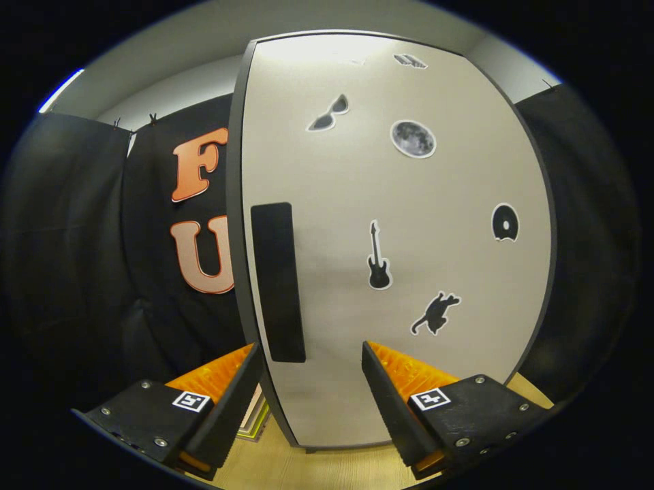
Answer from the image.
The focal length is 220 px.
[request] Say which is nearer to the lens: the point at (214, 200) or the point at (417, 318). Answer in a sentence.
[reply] In the depth comparison of the point at (214, 200) and the point at (417, 318), the closer one is the point at (417, 318).
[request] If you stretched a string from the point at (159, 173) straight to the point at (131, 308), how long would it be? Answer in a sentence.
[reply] The vector from the point at (159, 173) to the point at (131, 308) has a length of 65.2 cm.
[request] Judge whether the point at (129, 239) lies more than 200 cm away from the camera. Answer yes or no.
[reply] No.
